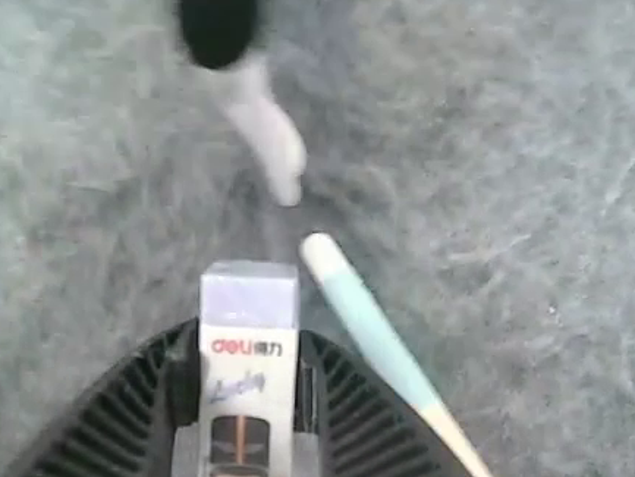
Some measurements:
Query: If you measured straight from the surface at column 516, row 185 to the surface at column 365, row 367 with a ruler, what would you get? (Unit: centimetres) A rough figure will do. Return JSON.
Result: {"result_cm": 13}
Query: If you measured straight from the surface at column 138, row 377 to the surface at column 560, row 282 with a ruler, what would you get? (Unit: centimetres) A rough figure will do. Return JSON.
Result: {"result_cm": 15}
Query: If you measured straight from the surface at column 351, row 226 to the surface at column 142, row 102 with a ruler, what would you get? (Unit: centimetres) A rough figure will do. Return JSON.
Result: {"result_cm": 8}
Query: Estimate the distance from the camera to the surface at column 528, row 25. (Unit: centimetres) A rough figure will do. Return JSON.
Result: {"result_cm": 25}
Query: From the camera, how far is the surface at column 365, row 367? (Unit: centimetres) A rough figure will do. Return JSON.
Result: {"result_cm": 12}
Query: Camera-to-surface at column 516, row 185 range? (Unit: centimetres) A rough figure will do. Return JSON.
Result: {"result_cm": 23}
